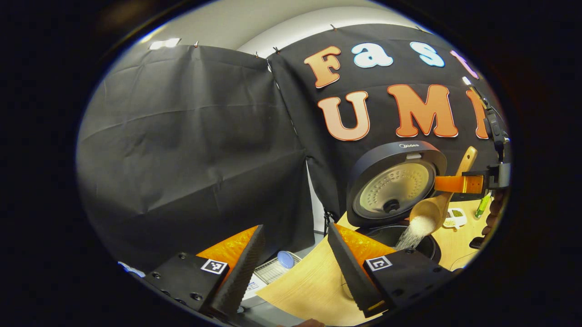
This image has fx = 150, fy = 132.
### Estimate the distance from the camera to the spot at (298, 248). [millimetres] Digits only.
1291

### I'm wondering how far the spot at (194, 96) is from the spot at (298, 248). [millimetres] Digits only.
1655

### Quick one: depth of the spot at (249, 251), in millimetres? Digits only.
91

### So how far away from us is the spot at (386, 98) in this picture, in millimetres? Digits only.
580

